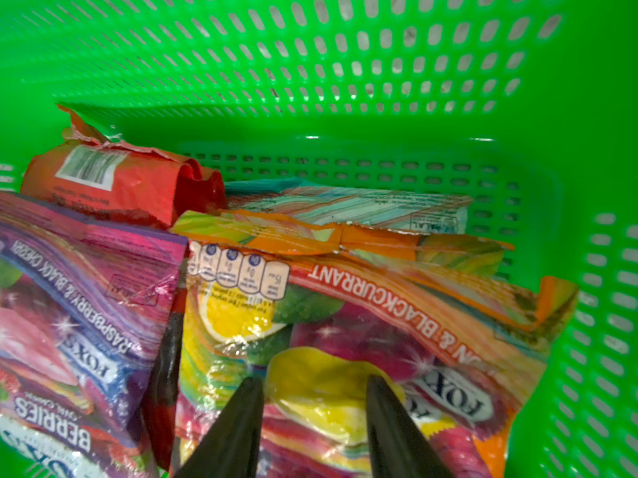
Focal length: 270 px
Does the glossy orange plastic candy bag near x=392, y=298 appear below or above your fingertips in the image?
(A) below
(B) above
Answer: (B) above
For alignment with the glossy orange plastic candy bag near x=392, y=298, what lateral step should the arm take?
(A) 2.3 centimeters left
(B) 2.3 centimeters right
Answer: (B) 2.3 centimeters right
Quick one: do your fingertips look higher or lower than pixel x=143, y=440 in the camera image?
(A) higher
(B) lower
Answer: (A) higher
